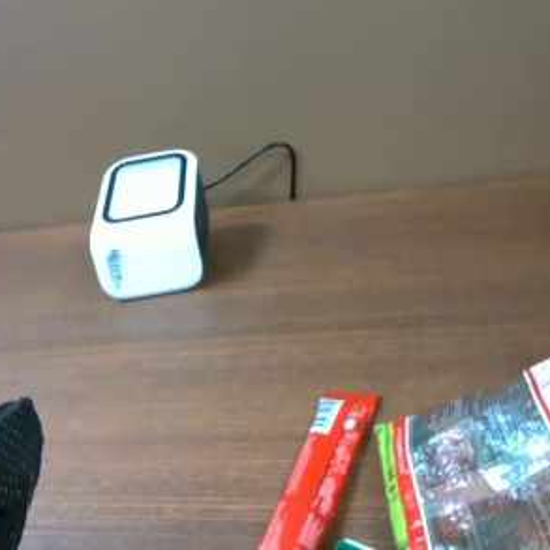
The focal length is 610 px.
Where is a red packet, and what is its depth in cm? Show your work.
Location: (306, 509)
Edge pixels: (297, 464), (346, 484)
Apparent size = sqrt((346 - 297)^2 + (484 - 464)^2) = 53 px
True size: about 2.8 cm
Distance from the camera = focal length * true size / apparent size = 610 * 2.8 / 53 = 32.2 cm
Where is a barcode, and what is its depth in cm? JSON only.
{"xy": [331, 406], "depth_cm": 35.7}
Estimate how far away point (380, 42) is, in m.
0.568
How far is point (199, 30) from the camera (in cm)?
57.9
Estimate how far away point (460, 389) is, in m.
0.358
